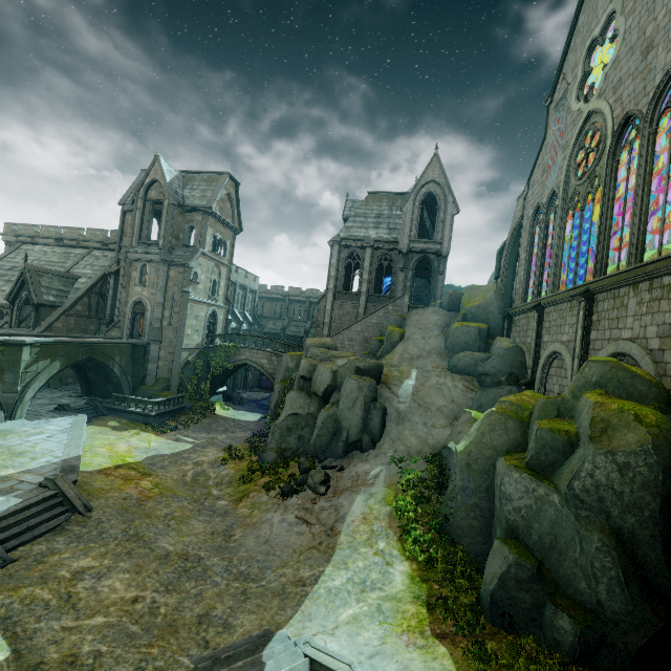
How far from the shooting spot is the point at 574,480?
28.8ft

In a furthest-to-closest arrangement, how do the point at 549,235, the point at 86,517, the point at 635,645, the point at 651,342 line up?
the point at 549,235 → the point at 86,517 → the point at 651,342 → the point at 635,645

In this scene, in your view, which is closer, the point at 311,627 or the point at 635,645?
the point at 635,645

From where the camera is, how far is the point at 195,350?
32156 mm

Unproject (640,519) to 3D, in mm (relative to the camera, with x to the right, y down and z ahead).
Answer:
(7153, 4321, 7879)

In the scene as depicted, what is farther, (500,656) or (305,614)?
(305,614)

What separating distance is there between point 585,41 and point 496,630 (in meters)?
27.6

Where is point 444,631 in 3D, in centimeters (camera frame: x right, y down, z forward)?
(291, 794, 899)

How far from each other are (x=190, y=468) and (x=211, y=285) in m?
19.6

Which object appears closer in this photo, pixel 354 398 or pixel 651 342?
pixel 651 342

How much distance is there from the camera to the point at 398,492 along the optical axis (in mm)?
14422

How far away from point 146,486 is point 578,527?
56.3 ft

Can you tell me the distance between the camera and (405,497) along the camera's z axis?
14.1m

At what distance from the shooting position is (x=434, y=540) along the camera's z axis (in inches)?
475

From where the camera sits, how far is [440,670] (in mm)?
7930

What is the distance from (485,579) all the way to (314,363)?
1393cm

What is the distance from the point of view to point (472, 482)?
40.5 feet

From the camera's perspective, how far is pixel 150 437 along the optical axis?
23.1 metres

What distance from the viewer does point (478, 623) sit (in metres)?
9.04

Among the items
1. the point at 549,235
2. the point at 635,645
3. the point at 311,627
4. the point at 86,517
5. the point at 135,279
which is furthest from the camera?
the point at 135,279

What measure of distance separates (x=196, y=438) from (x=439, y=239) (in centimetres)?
2703

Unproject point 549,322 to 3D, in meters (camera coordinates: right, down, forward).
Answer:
(11.71, -0.72, 18.33)

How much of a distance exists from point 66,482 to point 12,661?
714cm
